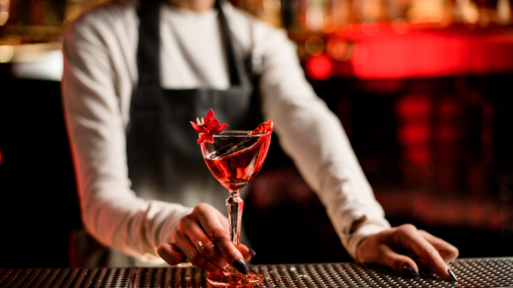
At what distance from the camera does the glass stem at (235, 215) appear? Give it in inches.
It's 37.9 inches away.
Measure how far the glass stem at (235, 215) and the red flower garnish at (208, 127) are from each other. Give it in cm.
Around 11.5 centimeters.
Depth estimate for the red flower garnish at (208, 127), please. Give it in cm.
Somewhere near 96.2 centimeters.
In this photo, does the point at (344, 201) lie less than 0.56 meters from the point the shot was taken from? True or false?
False.
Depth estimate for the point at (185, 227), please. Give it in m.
I'd estimate 0.996 meters.
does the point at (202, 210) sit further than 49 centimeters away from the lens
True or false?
True.
